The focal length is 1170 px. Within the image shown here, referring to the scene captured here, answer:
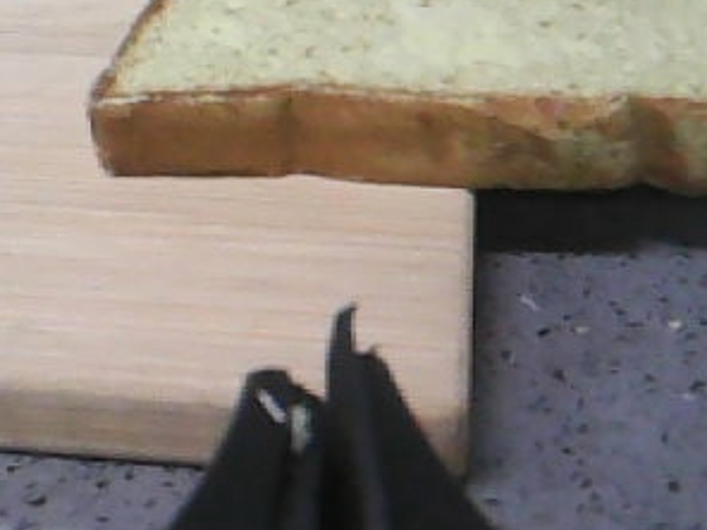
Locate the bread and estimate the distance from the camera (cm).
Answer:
[462,41], 24.8 cm

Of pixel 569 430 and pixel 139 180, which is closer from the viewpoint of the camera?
pixel 569 430

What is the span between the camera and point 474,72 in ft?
0.774

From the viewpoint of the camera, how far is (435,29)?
0.253 meters

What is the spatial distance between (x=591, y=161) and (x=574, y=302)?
2.8 cm

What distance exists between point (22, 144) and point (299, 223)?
0.067m

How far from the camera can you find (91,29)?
11.54 inches

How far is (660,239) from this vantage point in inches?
9.79

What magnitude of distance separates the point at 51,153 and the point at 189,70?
0.036m

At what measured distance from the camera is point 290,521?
87 mm

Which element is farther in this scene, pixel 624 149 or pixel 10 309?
pixel 624 149

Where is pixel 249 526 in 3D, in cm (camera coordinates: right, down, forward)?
(-0.7, 1.8, 8.6)

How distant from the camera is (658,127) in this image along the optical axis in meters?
0.230

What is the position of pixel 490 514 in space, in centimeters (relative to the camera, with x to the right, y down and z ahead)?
(2.1, 3.9, 19.2)

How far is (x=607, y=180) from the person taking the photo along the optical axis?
23.7cm

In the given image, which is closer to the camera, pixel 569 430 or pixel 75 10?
pixel 569 430

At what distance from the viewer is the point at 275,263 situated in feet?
0.711

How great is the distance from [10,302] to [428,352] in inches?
2.92
